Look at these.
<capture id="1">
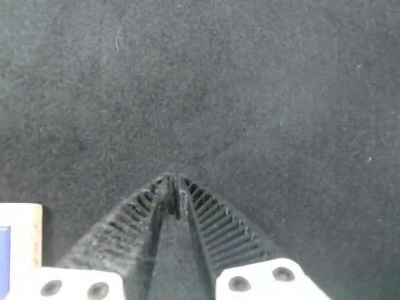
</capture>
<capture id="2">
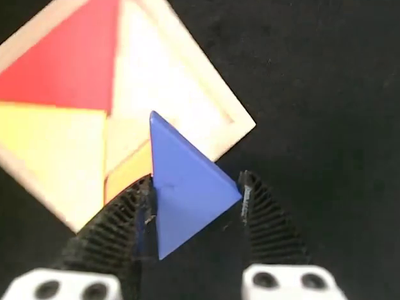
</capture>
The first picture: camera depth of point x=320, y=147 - 14.3 centimetres
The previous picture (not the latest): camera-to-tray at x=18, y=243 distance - 13.6 centimetres
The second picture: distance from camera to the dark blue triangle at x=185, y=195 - 12.6 centimetres
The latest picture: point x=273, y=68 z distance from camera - 18.4 centimetres
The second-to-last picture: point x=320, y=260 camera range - 14.1 centimetres
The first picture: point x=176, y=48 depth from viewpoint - 14.6 centimetres
